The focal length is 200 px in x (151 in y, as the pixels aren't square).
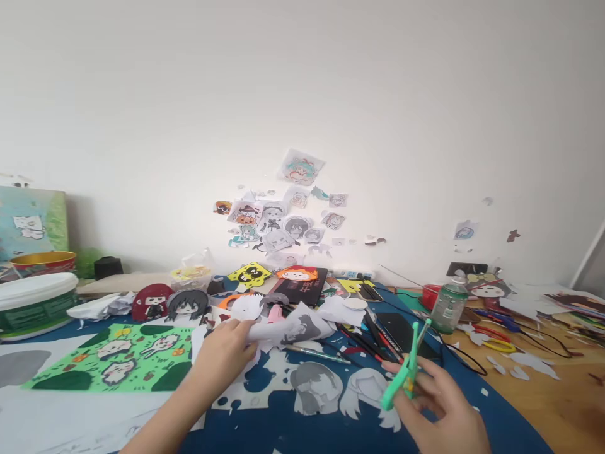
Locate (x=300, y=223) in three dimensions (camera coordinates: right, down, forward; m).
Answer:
(-0.008, -0.019, 0.742)

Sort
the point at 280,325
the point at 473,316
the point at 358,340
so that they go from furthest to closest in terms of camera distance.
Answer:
the point at 473,316 → the point at 358,340 → the point at 280,325

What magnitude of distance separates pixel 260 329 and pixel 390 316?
39.9 centimetres

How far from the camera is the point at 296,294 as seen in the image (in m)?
0.574

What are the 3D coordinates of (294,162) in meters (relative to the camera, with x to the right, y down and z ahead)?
(-0.026, -0.292, 0.678)

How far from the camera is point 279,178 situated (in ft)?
2.231

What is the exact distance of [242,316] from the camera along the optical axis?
0.499 metres

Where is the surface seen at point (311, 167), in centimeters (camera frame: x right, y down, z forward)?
(3.2, -27.2, 68.8)

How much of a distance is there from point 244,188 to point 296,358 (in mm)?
615

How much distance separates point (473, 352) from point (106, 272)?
112.9 centimetres

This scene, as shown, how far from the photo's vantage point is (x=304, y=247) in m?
0.776

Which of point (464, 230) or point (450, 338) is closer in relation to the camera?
point (450, 338)

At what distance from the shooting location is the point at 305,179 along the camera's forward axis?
69.5 cm

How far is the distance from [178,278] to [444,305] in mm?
714

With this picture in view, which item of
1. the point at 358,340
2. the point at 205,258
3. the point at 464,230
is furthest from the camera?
the point at 464,230

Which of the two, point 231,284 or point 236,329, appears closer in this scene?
point 236,329

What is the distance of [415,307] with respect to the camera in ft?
2.223

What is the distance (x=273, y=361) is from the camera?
1.261 feet

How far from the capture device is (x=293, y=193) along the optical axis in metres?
0.709

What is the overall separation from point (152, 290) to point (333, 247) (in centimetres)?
57.9

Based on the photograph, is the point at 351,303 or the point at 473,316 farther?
the point at 473,316

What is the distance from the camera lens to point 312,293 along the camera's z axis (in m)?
0.575

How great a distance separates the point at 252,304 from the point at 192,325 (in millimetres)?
140
